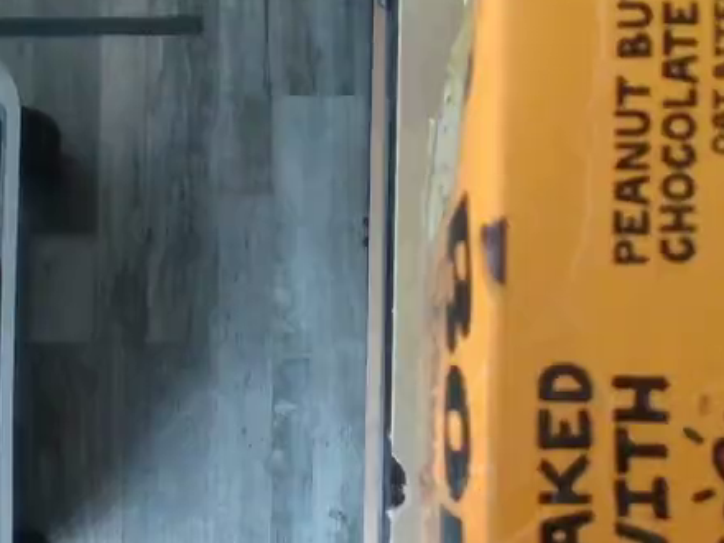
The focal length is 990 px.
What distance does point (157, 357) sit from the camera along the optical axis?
98.3cm

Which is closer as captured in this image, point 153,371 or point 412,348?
point 412,348

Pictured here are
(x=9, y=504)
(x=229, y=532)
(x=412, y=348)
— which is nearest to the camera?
(x=412, y=348)

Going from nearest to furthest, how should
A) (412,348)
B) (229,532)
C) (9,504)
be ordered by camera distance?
(412,348) → (9,504) → (229,532)

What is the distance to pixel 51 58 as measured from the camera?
1.008 meters

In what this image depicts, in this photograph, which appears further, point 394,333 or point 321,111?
point 321,111

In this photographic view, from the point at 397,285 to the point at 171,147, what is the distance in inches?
30.41

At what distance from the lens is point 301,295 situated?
991 millimetres

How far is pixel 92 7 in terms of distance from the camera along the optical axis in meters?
1.013

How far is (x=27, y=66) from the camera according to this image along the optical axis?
100.7 centimetres

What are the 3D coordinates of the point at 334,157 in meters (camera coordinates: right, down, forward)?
(-0.028, -0.116, 1.005)

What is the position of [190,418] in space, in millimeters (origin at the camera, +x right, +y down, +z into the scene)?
(-169, 145, 979)

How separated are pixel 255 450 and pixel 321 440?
6.5cm

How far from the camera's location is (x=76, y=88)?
1005mm

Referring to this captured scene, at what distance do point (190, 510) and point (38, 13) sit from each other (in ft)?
1.701

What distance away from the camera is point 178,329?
3.236 feet

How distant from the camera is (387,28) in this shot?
29.3 cm

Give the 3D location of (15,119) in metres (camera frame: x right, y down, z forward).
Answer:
(-0.255, -0.112, 0.739)

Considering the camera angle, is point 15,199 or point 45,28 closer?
point 15,199

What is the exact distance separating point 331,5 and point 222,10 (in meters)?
0.111

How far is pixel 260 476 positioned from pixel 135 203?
298 mm

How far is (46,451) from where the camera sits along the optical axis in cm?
97.5

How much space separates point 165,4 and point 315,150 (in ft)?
0.697
